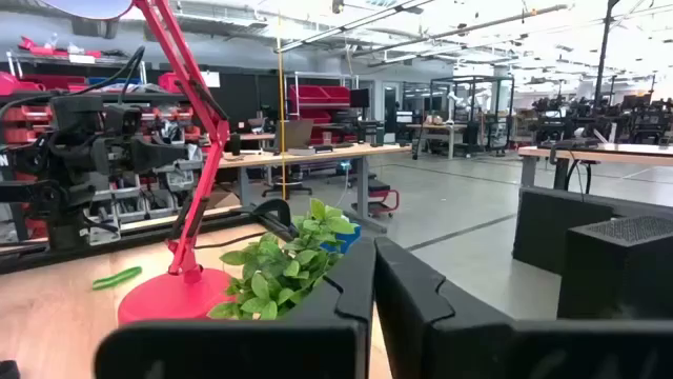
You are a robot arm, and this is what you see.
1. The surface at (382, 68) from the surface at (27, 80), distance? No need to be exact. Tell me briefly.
It's about 418 cm.
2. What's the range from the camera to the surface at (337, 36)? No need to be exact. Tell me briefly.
About 487 cm from the camera.
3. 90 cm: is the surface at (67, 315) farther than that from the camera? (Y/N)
N.
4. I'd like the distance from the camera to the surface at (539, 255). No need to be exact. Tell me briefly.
Approximately 227 cm.
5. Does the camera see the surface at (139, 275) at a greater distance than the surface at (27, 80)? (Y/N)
N.
